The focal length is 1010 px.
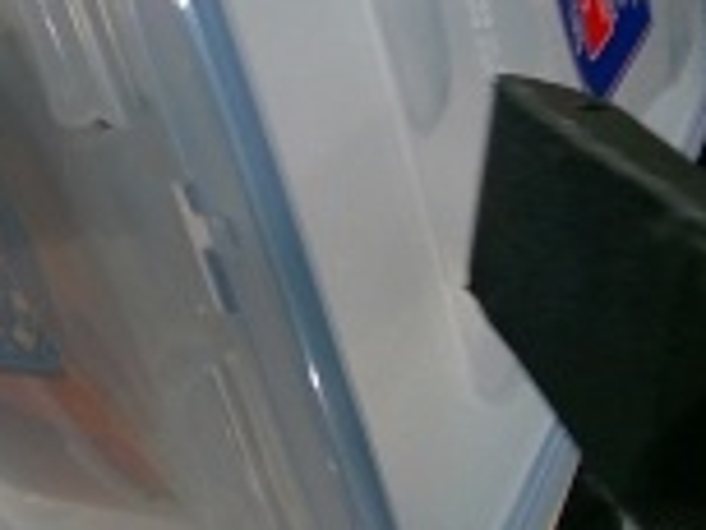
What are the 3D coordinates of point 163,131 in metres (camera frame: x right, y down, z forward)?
(-0.018, -0.012, 0.091)

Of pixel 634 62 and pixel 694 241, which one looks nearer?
pixel 694 241

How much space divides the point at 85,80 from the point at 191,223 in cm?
1.7

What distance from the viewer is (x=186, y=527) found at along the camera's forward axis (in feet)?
0.40

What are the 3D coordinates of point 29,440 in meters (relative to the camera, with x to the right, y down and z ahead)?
(-0.044, 0.024, 0.133)

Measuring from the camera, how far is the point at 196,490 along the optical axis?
115 mm

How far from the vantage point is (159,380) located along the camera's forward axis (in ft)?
0.35

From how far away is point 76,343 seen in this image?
0.12 meters

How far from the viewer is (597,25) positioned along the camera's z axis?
216 millimetres

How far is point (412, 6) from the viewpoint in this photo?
0.544ft

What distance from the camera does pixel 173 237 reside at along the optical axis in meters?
0.10

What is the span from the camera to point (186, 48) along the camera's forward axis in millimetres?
86

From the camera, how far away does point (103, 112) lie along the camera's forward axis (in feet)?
0.30

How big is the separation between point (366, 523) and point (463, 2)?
0.340 feet

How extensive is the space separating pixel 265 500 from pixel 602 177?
0.153 feet

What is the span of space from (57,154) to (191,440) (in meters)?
0.04

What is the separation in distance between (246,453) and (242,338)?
14mm

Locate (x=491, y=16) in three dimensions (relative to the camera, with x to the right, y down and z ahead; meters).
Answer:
(0.024, -0.045, 0.185)

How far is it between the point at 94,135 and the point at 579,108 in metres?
0.05
